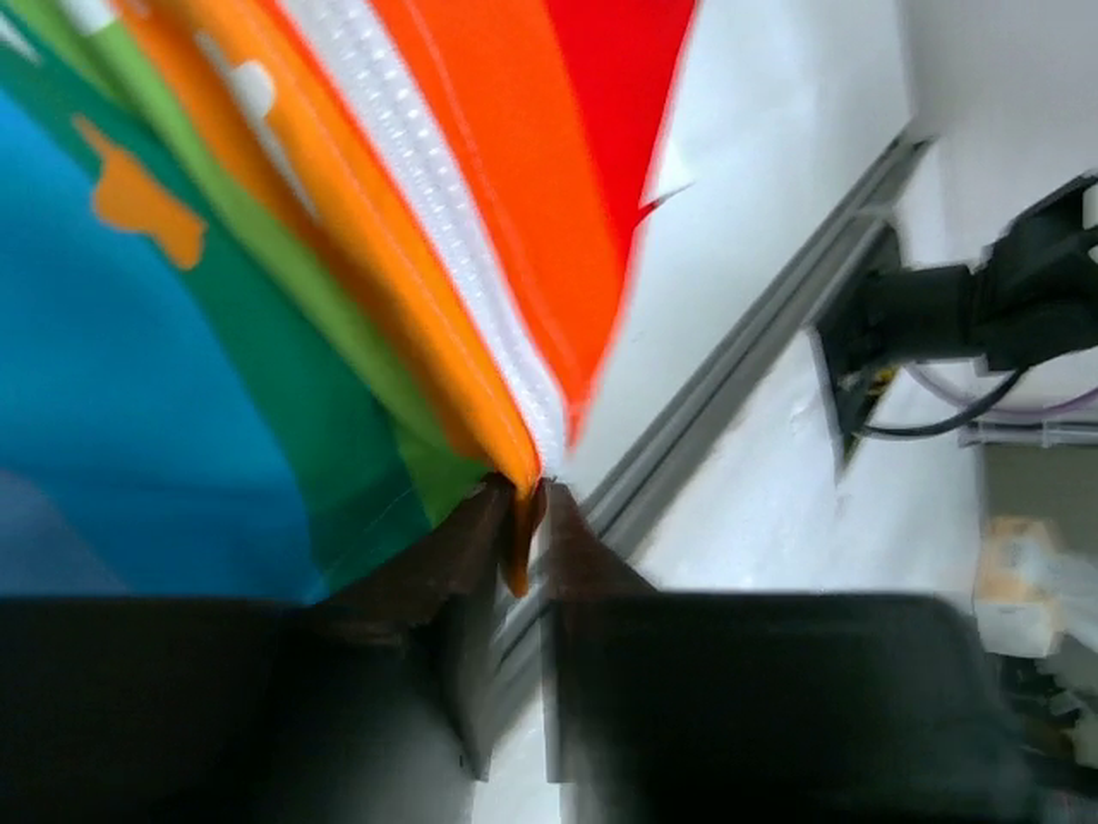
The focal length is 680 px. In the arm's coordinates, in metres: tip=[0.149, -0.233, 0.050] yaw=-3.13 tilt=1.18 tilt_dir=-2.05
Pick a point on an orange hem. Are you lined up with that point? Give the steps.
Orange hem: at (515, 515)
Spot straight below the gripper: (519, 493)
Gap right in the picture ≈ 0.000 m
Gap up in the picture ≈ -0.005 m
Picture right, in the arm's axes = (cos(yaw), sin(yaw)) = (cos(-3.13), sin(-3.13)) = (-1.000, -0.012)
Picture up, in the arm's axes = (-sin(yaw), cos(yaw)) = (0.012, -1.000)
Move = gap right × picture right + gap up × picture up = 0.000 × (-1.000, -0.012) + (-0.005) × (0.012, -1.000) = (0.000, 0.005) m
Target = tip + move = (0.149, -0.233) + (0.000, 0.005) = (0.149, -0.228) m
Distance to move = √(0.000² + 0.005²) = 0.005 m
Lined up (within 0.02 m)? 0.005 < 0.02, so yes
